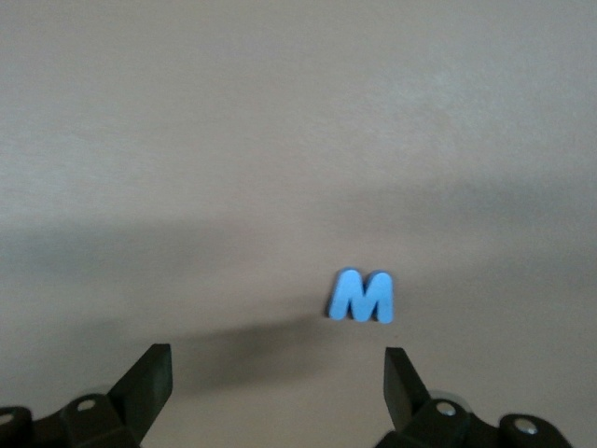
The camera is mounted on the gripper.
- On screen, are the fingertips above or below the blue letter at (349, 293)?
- The fingertips appear below the blue letter at (349, 293) in the image.
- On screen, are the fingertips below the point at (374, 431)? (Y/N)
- N.
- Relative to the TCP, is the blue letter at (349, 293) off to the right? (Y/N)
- Y
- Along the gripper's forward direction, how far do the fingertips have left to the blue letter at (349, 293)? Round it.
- Close to 5 centimeters.
